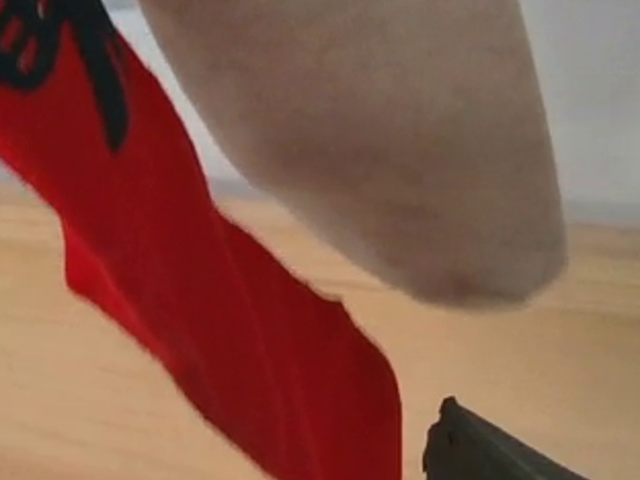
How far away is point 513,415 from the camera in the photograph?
39.4cm

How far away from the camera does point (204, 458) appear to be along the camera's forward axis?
1.387 feet

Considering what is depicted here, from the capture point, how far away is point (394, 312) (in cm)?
44.0

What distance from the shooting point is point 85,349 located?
18.97 inches

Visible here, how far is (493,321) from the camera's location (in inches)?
16.65

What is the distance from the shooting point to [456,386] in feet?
1.342

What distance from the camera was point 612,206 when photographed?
45.1cm
